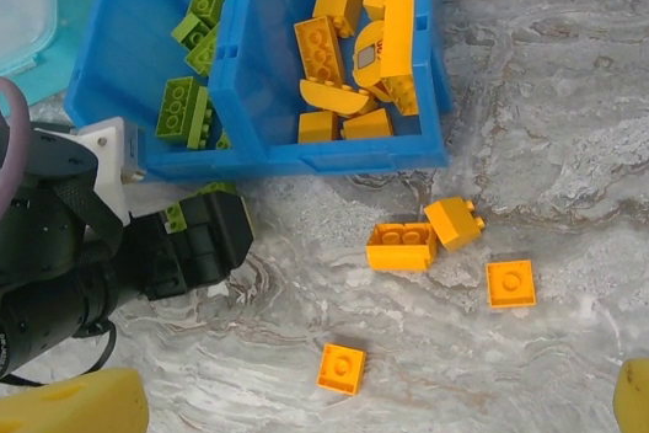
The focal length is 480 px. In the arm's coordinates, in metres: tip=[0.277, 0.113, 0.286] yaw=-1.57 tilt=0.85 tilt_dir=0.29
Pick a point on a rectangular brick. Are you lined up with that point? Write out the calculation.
Rectangular brick: pixel (401, 245)
Spot straight below the gripper: (501, 384)
Gap right in the image ≈ -0.058 m
Gap up in the image ≈ 0.096 m
Image right, in the arm's axes = (cos(yaw), sin(yaw)) = (cos(-1.57), sin(-1.57)) = (0.001, -1.000)
Image up, in the arm's axes = (-sin(yaw), cos(yaw)) = (1.000, 0.001)
Move = gap right × image right + gap up × image up = -0.058 × (0.001, -1.000) + 0.096 × (1.000, 0.001) = (0.096, 0.058) m
Goal = tip + move = (0.277, 0.113) + (0.096, 0.058) = (0.373, 0.171) m
Length of the move = √(0.096² + 0.058²) = 0.112 m
Lined up (within 0.02 m)? 0.112 ≥ 0.02, so no
